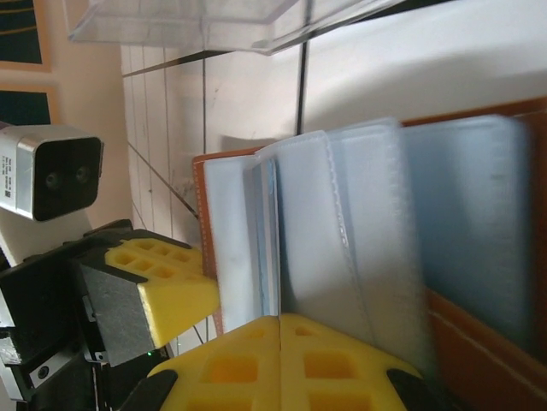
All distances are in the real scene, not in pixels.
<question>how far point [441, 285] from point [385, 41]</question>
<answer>5.5 centimetres</answer>
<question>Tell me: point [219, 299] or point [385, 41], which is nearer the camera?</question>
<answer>Point [385, 41]</answer>
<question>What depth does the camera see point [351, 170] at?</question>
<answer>7.6 centimetres</answer>
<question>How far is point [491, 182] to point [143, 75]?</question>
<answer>37.5 centimetres</answer>
